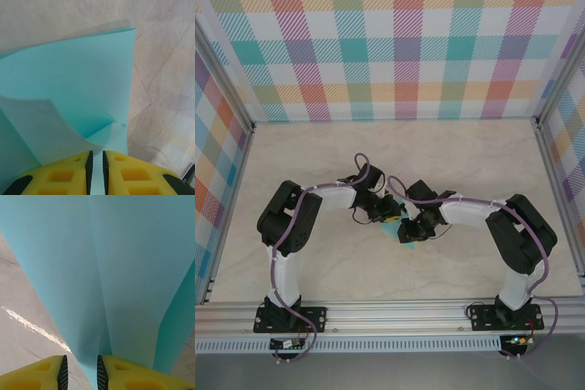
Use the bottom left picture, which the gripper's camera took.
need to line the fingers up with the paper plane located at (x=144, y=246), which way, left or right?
right
